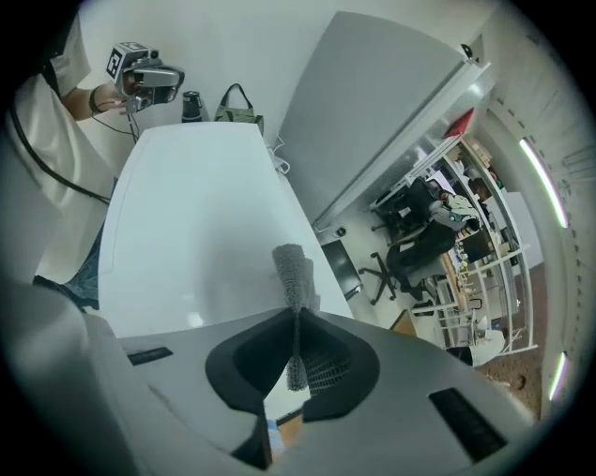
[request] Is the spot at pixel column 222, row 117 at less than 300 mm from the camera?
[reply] no
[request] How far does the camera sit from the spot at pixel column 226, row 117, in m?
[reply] 0.499 m
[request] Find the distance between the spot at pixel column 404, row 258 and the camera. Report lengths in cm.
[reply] 123.5 cm
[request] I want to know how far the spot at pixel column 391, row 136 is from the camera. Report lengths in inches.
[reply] 14.6 in
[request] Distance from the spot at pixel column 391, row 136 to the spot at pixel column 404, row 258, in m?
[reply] 1.273 m
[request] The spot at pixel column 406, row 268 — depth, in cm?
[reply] 119.7 cm
